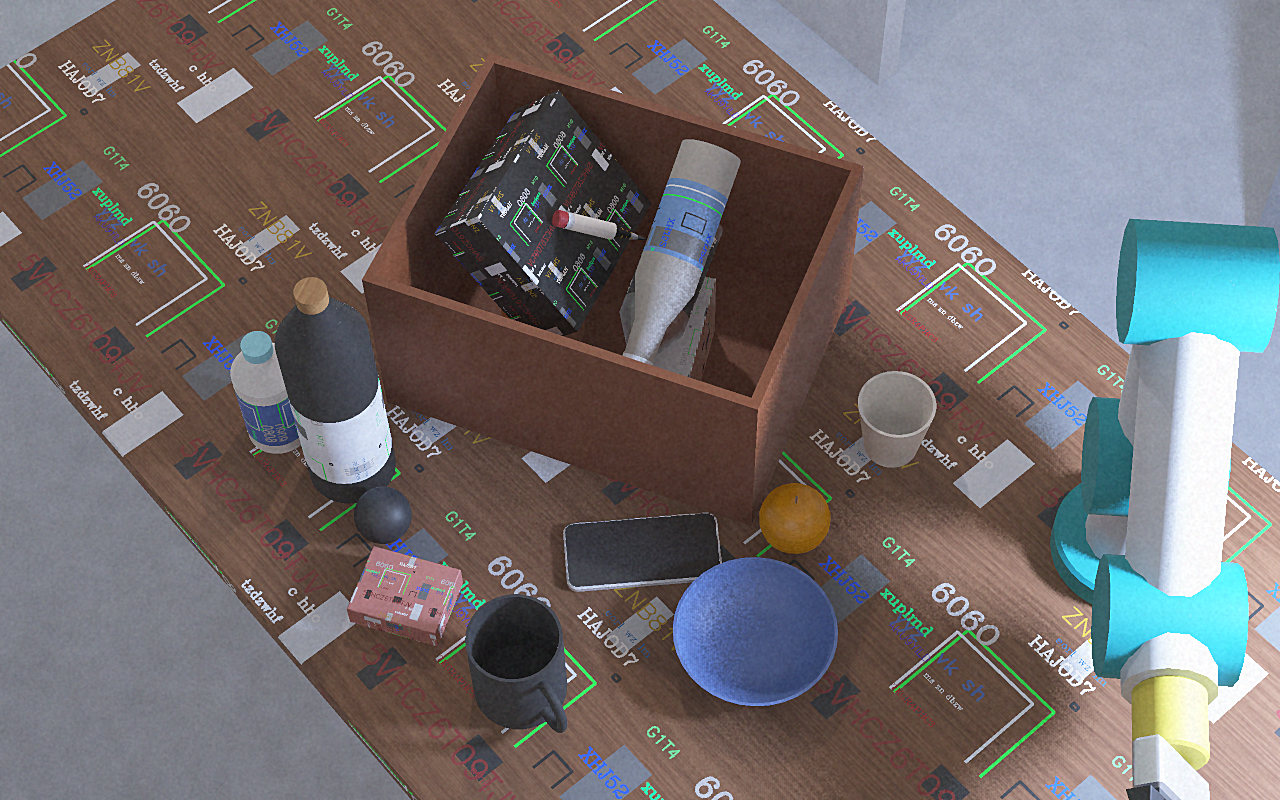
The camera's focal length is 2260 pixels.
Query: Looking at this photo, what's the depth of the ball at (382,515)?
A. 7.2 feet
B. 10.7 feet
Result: A.
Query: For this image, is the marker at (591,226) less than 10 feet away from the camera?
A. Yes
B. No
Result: A.
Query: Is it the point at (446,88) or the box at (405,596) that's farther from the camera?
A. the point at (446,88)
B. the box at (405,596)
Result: A.
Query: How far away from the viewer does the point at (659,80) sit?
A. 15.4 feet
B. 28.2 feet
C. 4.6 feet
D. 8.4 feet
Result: D.
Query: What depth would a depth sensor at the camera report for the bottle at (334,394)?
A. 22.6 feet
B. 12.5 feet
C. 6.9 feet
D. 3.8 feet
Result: C.
